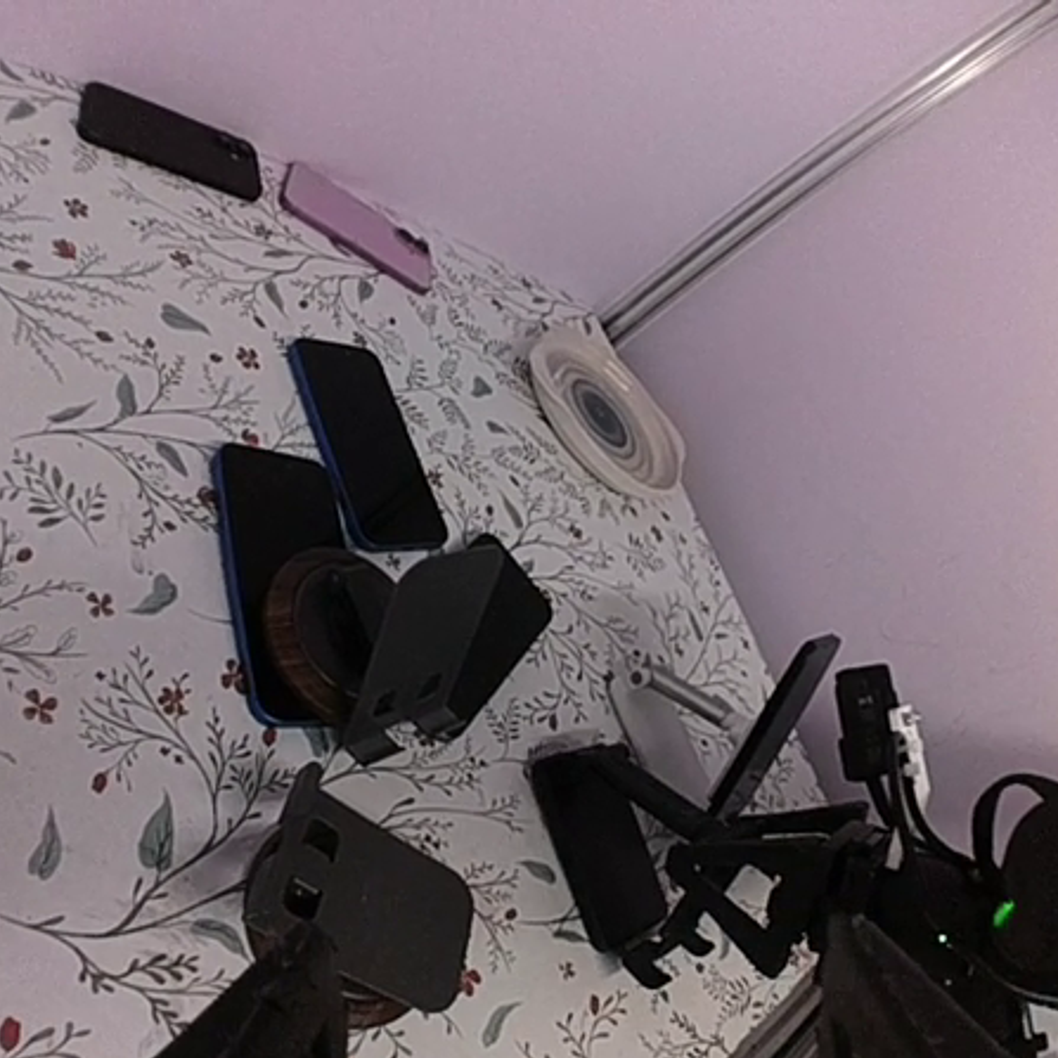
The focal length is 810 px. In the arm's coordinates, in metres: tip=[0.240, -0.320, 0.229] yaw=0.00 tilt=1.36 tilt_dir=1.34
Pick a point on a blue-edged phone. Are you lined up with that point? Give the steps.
Blue-edged phone: at (280, 514)
Where the gripper would land if lowered vertically: (85, 1047)
Error right in the image ≈ 0.003 m
Error up in the image ≈ 0.257 m
Image right, in the arm's axes = (cos(yaw), sin(yaw)) = (cos(0.00), sin(0.00)) = (1.000, 0.000)
Image up, in the arm's axes = (-sin(yaw), cos(yaw)) = (0.000, 1.000)
Move = error right × image right + error up × image up = 0.003 × (1.000, 0.000) + 0.257 × (0.000, 1.000) = (0.003, 0.257) m
Goal = tip + move = (0.240, -0.320) + (0.003, 0.257) = (0.243, -0.063) m
Distance to move = √(0.003² + 0.257²) = 0.257 m
Lined up (within 0.02 m)? 0.257 ≥ 0.02, so no
